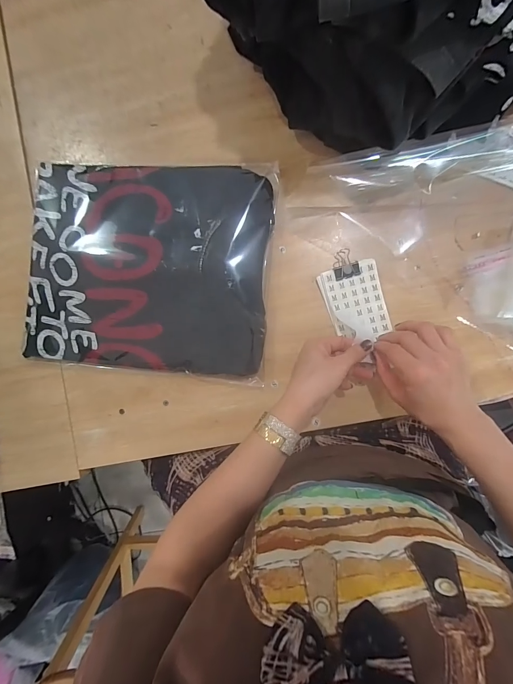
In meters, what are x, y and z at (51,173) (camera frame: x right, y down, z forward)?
(-0.288, -0.238, 0.454)

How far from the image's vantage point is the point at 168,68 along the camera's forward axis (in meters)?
0.456

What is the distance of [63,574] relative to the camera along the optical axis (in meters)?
1.078

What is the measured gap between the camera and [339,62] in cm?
32.6

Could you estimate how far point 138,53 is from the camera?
45.7 centimetres

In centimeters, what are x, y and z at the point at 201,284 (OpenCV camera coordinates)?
(-7.2, -7.6, 42.4)

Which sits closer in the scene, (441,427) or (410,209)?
(441,427)

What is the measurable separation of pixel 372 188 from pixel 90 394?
1.592 ft

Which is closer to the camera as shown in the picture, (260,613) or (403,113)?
(260,613)

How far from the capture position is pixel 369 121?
1.118 ft

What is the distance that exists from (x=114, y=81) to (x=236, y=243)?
0.303 m

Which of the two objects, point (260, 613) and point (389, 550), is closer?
point (260, 613)

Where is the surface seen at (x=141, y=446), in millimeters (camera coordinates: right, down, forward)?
(-164, 148, 459)

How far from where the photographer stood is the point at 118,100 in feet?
1.523

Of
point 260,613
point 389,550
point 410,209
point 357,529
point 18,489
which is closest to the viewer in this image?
point 260,613

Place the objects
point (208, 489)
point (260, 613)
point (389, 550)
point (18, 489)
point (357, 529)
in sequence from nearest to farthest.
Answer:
1. point (260, 613)
2. point (389, 550)
3. point (357, 529)
4. point (208, 489)
5. point (18, 489)

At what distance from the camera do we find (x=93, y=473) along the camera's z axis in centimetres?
126.2

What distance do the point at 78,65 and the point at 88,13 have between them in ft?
0.242

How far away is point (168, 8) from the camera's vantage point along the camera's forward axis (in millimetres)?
459

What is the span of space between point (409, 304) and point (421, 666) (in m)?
0.356

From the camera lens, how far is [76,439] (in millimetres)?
466

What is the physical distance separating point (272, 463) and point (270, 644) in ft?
0.547

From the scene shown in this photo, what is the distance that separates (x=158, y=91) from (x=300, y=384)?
0.460 m
